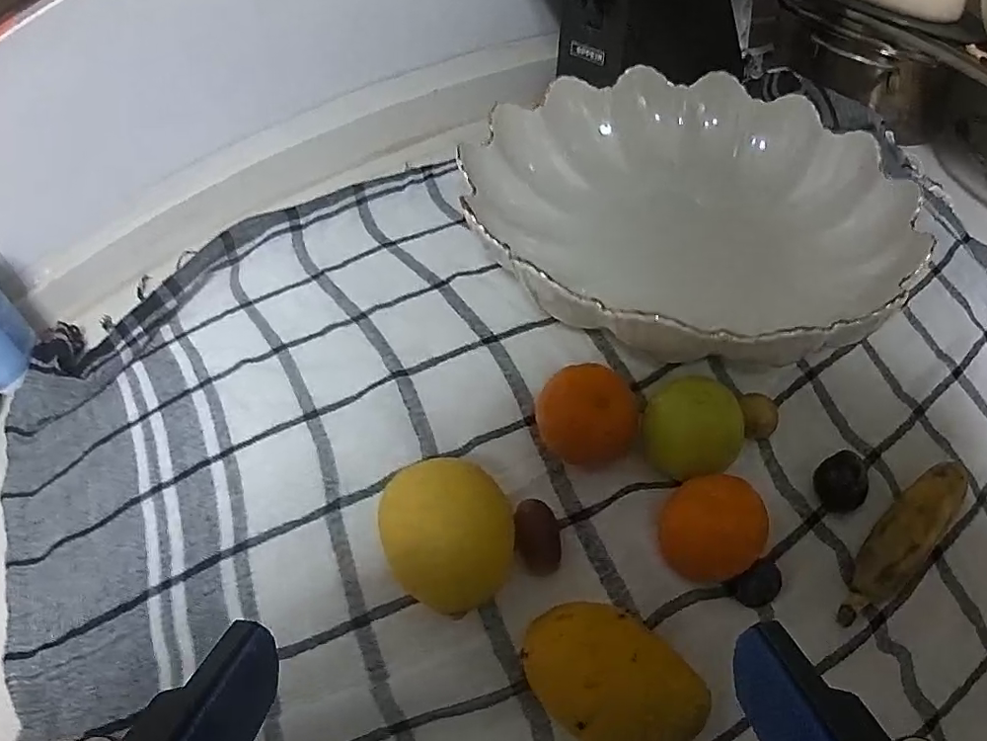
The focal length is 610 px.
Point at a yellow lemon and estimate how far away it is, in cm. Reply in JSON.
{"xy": [445, 534], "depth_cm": 22.9}
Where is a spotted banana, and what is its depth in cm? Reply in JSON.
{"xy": [910, 531], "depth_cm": 22.6}
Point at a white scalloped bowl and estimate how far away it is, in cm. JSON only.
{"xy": [696, 223], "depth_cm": 37.2}
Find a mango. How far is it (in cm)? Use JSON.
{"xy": [616, 675], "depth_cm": 20.4}
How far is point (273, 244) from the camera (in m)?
0.41
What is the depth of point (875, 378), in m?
0.30
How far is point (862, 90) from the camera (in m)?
0.40
